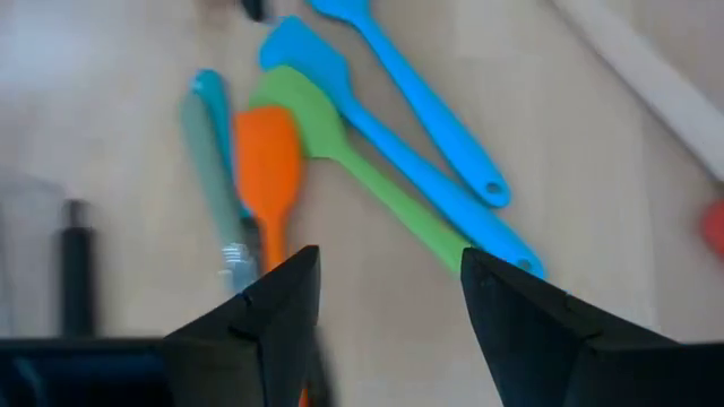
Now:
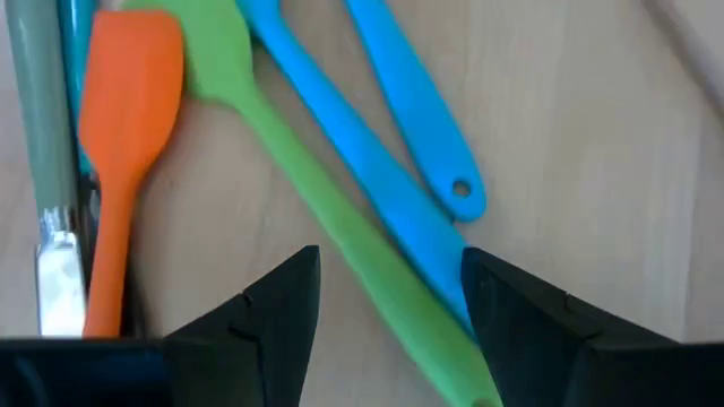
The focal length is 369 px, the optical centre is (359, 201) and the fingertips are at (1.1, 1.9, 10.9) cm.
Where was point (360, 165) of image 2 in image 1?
[424, 184]
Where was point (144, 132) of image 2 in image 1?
[279, 188]
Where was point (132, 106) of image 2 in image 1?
[272, 172]
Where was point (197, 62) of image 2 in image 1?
[308, 137]
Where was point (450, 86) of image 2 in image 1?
[472, 123]
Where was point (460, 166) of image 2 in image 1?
[490, 175]
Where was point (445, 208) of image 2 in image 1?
[484, 202]
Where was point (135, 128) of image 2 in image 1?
[276, 186]
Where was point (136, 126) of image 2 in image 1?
[276, 184]
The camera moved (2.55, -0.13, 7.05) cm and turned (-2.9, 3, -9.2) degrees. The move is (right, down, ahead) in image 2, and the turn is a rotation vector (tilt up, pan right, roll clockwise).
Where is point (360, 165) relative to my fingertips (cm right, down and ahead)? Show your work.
Match in image 1: (424, 184)
Lens distortion: small
Without the rotation = (424, 184) rotated by (2.9, -3, 9.2) degrees = (408, 175)
Parallax in x = 408 - 360 = 48 px
Pixels from centre = 408 - 359 = 49 px
Depth = (focal length * move right - pixels from centre * move ahead) / parallax = (369 * 2.55 - 49 * 7.05) / 48 = (940.95 - 345.45) / 48 = 595.5 / 48 = 12.4 cm
Right of the camera = (x - centre x) * depth / focal length = (360 - 359) * 12.4 / 369 = 0.0 cm
Down from the camera = (y - centre y) * depth / focal length = (165 - 201) * 12.4 / 369 = -1.2 cm
Offset = (right, down, depth) - fingertips = (0.0, -1.2, 12.4) - (1.1, 1.9, 10.9) = (-1.1, -3.1, 1.5) cm
Is that point where the fingertips would close? no
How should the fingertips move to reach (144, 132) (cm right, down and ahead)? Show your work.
Match in image 1: (279, 188)
Lens distortion: small
Without the rotation = (279, 188) rotated by (2.9, -3, 9.2) degrees = (263, 155)
Parallax in x = 263 - 144 = 119 px
Pixels from centre = 263 - 359 = -96 px
Depth = (focal length * move right - pixels from centre * move ahead) / parallax = (369 * 2.55 - (-96) * 7.05) / 119 = (940.95 - (-676.8)) / 119 = 1617.75 / 119 = 13.6 cm
Right of the camera = (x - centre x) * depth / focal length = (144 - 359) * 13.6 / 369 = -7.9 cm
Down from the camera = (y - centre y) * depth / focal length = (132 - 201) * 13.6 / 369 = -2.5 cm
Offset = (right, down, depth) - fingertips = (-7.9, -2.5, 13.6) - (1.1, 1.9, 10.9) = (-9.0, -4.4, 2.7) cm
Is that point where the fingertips would close? no
